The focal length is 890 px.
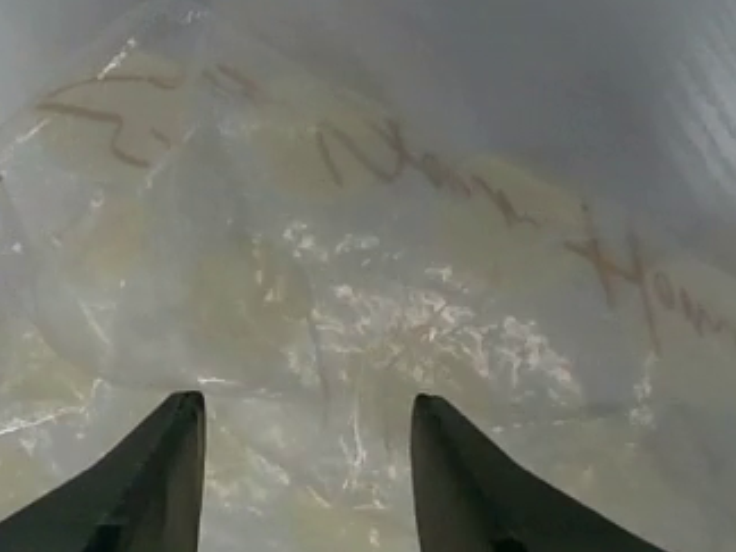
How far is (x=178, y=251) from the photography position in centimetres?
19.1

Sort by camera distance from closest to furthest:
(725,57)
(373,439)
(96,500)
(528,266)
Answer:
(96,500), (725,57), (528,266), (373,439)

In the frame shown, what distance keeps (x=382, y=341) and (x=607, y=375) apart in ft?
0.15

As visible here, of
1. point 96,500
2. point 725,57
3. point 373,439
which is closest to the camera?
point 96,500

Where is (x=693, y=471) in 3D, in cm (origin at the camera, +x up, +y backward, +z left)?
(-4.0, -18.4, -6.6)

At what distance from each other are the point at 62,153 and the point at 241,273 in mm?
47

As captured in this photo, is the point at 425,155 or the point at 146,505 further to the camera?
the point at 425,155

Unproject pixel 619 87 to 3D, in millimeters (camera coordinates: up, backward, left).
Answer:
(33, -160, -44)

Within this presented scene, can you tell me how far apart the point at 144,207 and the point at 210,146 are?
0.070ft

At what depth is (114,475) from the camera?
10.4 cm

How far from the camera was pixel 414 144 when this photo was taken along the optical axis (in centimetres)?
17.1

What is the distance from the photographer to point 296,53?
17.0 cm

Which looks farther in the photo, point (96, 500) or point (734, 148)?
point (734, 148)

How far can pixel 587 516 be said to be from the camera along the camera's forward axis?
0.09m

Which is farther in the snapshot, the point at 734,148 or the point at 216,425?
the point at 216,425

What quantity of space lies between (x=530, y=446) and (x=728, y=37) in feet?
0.29

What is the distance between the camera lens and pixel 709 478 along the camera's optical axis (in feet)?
0.60

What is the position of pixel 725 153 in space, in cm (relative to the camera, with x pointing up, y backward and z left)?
(2.1, -16.0, -6.3)

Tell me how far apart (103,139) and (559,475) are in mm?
120

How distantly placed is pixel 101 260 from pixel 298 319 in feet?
0.15

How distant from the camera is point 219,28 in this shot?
171 mm

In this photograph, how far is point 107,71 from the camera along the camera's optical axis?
0.588 feet

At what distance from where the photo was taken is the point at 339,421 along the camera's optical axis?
0.647 ft
